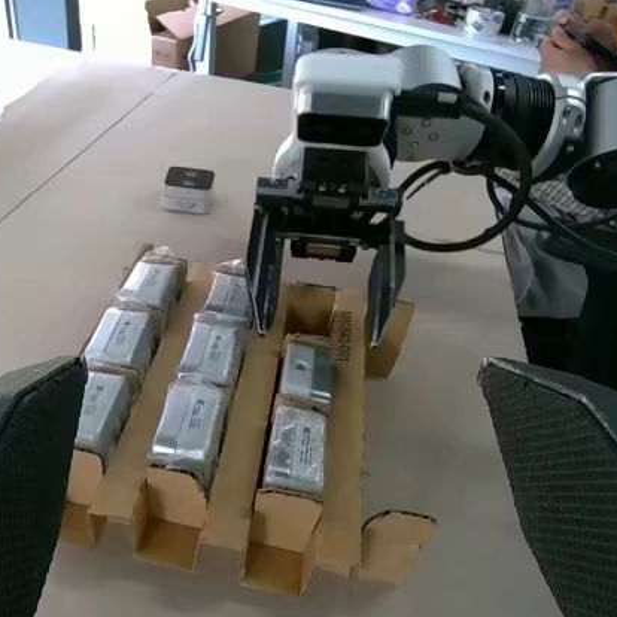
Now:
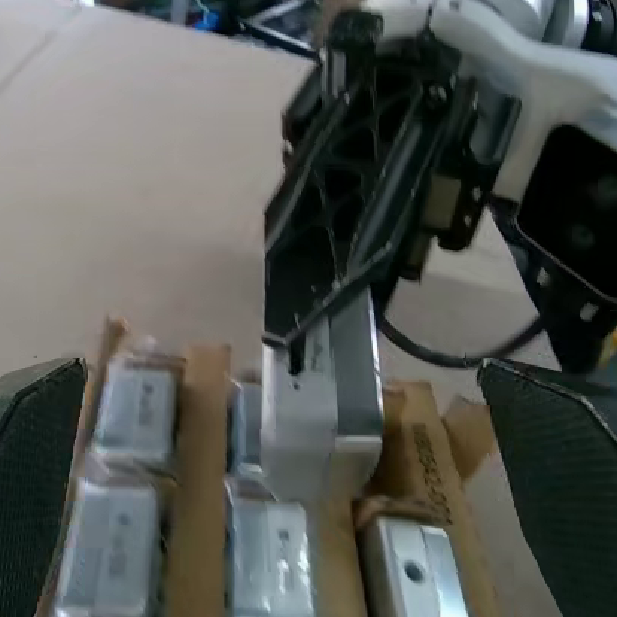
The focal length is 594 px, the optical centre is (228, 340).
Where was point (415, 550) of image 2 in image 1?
[306, 359]
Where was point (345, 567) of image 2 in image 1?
[262, 367]
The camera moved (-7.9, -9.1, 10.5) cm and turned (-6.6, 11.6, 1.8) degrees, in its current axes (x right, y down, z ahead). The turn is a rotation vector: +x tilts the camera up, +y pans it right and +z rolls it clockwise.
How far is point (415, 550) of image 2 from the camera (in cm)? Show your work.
Match in image 1: (306, 359)
Lens distortion: small
Corrected for the turn = (306, 359) rotated by (6.6, -11.6, -1.8) degrees = (185, 290)
Shift in y = 290 - 550 = -260 px
Pixels from centre = 290 - 340 = -50 px
Depth = (focal length * move down - pixels from centre * move ahead) / shift = (594 * (-9.1) - (-50) * 10.5) / (-260) = (-5405.4 - (-525)) / (-260) = -4880.4 / (-260) = 18.8 cm
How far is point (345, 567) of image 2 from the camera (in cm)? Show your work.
Match in image 1: (262, 367)
Lens distortion: small
Corrected for the turn = (262, 367) rotated by (6.6, -11.6, -1.8) degrees = (141, 299)
Shift in y = 299 - 567 = -268 px
Pixels from centre = 299 - 340 = -41 px
Depth = (focal length * move down - pixels from centre * move ahead) / shift = (594 * (-9.1) - (-41) * 10.5) / (-268) = (-5405.4 - (-430.5)) / (-268) = -4974.9 / (-268) = 18.6 cm
